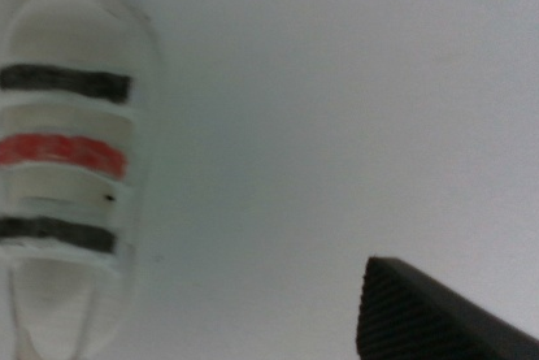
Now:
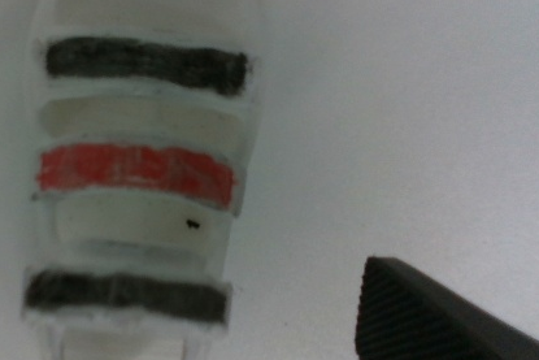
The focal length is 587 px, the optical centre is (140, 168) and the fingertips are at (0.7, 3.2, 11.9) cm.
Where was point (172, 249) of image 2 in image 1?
[79, 204]
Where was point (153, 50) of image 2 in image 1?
[67, 73]
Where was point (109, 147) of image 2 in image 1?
[37, 135]
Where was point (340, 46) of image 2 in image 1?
[220, 74]
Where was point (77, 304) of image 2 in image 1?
[14, 237]
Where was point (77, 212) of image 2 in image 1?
[19, 181]
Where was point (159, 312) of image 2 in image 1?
[66, 242]
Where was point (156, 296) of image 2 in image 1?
[65, 232]
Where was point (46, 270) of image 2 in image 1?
out of view
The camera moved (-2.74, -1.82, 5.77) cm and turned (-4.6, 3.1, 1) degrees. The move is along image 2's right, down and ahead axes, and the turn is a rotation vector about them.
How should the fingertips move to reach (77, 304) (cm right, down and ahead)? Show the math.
Same point in image 1: (14, 237)
Lens distortion: small
Without the rotation = (14, 237) rotated by (4.6, -3.1, -1) degrees = (-18, 193)
Disparity in y = 193 - 304 = -111 px
Pixels from centre = 193 - 168 = 25 px
Depth = (focal length * move down - pixels from centre * move ahead) / disparity = (587 * (-1.82) - 25 * 5.77) / (-111) = (-1068.34 - 144.25) / (-111) = -1212.59 / (-111) = 10.9 cm
Right of the camera = (x - centre x) * depth / focal length = (77 - 140) * 10.9 / 587 = -1.2 cm
Down from the camera = (y - centre y) * depth / focal length = (304 - 168) * 10.9 / 587 = 2.5 cm
From the fingertips = (right, down, depth) - fingertips = (-1.2, 2.5, 10.9) - (0.7, 3.2, 11.9) = (-1.9, -0.7, -1.0) cm
Between the fingers? yes
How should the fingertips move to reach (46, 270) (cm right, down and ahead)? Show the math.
Same point in image 1: out of view, so can't triangulate
Estimated depth ≈ 11.9 cm
Right of the camera = (x - centre x) * depth / focal length = (46 - 140) * 11.9 / 587 = -1.9 cm
Down from the camera = (y - centre y) * depth / focal length = (270 - 168) * 11.9 / 587 = 2.1 cm
From the fingertips = (right, down, depth) - fingertips = (-1.9, 2.1, 11.9) - (0.7, 3.2, 11.9) = (-2.6, -1.1, 0.0) cm
Between the fingers? maybe
